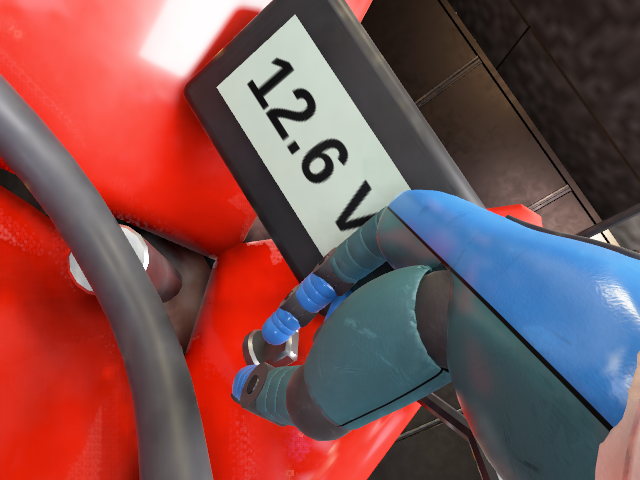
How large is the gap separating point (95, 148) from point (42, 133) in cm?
6.8

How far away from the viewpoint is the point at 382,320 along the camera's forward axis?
8.6cm

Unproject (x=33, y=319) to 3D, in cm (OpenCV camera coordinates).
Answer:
(-13.6, 3.8, 18.3)

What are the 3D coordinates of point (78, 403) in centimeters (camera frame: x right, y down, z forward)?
(-11.2, 7.6, 17.9)

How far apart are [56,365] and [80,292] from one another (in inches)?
2.33

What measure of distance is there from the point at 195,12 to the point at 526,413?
25.4cm

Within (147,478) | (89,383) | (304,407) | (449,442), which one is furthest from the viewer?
(449,442)

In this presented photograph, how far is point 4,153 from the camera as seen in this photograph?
0.542 ft

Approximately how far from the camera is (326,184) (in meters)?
0.211

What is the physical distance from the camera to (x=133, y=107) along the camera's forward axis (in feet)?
0.771

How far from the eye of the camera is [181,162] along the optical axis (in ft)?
0.878

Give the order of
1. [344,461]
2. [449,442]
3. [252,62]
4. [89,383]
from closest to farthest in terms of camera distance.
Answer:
[344,461], [89,383], [252,62], [449,442]

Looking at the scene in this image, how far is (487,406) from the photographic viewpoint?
0.065 metres

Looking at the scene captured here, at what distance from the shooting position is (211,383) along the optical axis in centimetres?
22.0

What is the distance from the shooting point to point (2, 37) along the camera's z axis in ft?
0.624

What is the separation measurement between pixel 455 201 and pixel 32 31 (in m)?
0.223

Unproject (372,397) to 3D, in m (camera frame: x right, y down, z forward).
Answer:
(0.012, 0.037, 0.090)

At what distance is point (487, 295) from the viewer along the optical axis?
6.9 cm

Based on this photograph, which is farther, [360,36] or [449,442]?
[449,442]

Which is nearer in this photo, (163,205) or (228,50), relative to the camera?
(228,50)

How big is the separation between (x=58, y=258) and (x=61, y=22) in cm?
12.8

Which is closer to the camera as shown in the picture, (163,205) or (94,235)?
(94,235)

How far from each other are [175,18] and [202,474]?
0.758 feet
